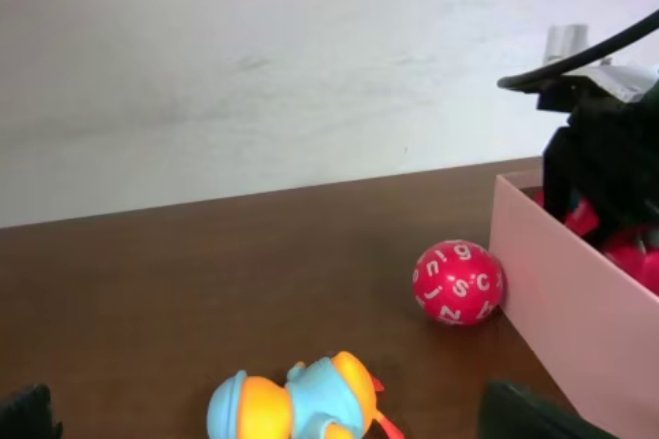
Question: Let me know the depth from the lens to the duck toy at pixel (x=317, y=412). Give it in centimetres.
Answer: It's 24.9 centimetres away.

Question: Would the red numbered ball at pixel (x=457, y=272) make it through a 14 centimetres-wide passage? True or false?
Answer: true

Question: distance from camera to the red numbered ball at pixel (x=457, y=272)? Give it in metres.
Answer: Depth: 0.318 metres.

